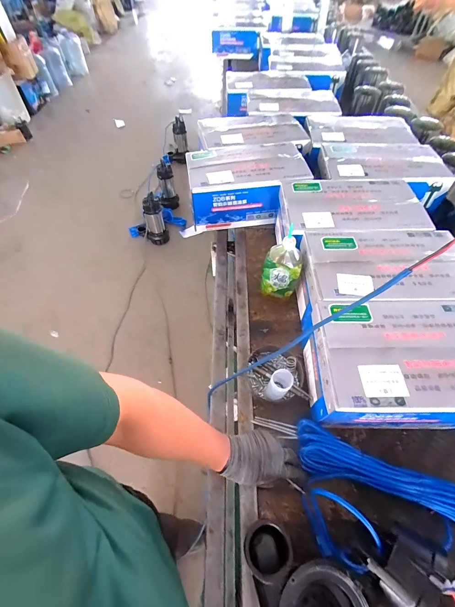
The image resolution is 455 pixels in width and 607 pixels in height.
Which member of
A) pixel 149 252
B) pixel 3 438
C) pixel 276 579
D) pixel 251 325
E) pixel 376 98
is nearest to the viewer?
pixel 3 438

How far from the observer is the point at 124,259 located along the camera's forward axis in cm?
218.4

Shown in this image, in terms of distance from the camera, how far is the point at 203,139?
3.642 feet

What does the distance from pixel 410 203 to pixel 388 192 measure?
0.232 ft

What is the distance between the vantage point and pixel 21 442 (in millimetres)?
185

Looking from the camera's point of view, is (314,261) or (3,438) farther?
(314,261)

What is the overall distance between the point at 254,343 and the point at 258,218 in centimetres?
47.6

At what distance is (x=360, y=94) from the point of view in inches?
53.28

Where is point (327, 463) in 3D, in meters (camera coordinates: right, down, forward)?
(0.206, 0.327, 0.573)

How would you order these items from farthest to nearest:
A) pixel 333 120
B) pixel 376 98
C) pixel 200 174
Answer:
1. pixel 376 98
2. pixel 333 120
3. pixel 200 174

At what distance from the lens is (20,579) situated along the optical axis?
0.16 metres

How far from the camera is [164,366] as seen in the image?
1646 mm

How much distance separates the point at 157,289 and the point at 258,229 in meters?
1.09

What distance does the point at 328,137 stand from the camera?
3.448 ft

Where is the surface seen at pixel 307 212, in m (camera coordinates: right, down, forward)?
(0.228, -0.260, 0.797)

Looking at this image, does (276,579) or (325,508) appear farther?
(325,508)

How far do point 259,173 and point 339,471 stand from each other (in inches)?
33.32

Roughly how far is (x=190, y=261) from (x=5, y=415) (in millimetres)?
1867

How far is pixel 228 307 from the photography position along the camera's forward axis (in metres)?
0.83

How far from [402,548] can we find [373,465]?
13.3cm

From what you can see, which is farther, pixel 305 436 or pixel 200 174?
pixel 200 174

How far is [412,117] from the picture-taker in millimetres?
1183

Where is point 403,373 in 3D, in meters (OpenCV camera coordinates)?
(0.336, 0.133, 0.532)
